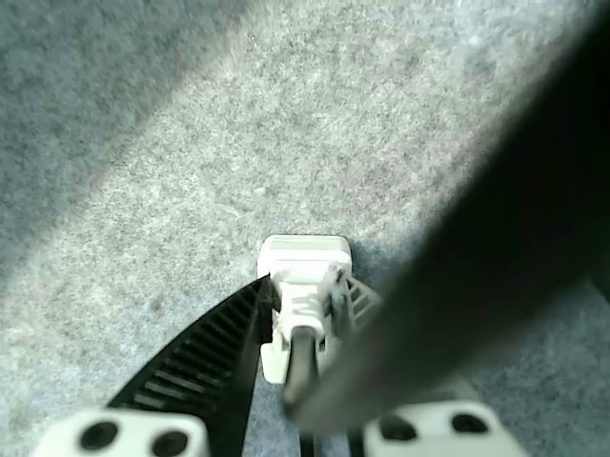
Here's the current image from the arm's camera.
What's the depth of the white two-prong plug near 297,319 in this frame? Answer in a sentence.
The white two-prong plug near 297,319 sits 107mm from the camera.

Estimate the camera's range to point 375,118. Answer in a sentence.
In camera coordinates, point 375,118 has a depth of 99mm.

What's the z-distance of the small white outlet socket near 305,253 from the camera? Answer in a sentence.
The distance from the camera to the small white outlet socket near 305,253 is 115mm.

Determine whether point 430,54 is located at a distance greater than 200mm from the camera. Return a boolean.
False

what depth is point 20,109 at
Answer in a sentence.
The range from the camera to point 20,109 is 102mm.

